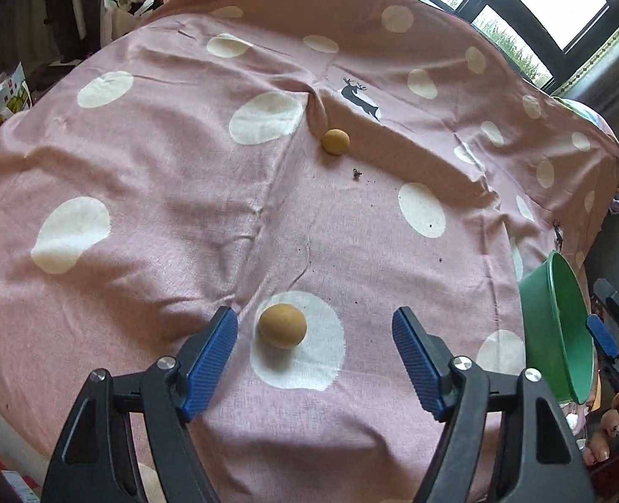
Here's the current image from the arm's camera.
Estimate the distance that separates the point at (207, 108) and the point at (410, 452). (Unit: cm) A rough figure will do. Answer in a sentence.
The Euclidean distance from the point at (207, 108) to the point at (410, 452) measures 31 centimeters.
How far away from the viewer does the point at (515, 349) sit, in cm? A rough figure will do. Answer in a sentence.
The range from the camera to the point at (515, 349) is 18 centimeters.
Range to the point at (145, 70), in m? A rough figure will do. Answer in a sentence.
The range from the camera to the point at (145, 70) is 0.20 meters.
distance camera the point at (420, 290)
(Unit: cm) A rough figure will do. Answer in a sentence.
In camera coordinates, the point at (420, 290) has a depth of 21 centimeters.
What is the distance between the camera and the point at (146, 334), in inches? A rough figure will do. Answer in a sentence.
The camera sees the point at (146, 334) at a depth of 5 inches.
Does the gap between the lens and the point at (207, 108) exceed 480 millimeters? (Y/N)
N.
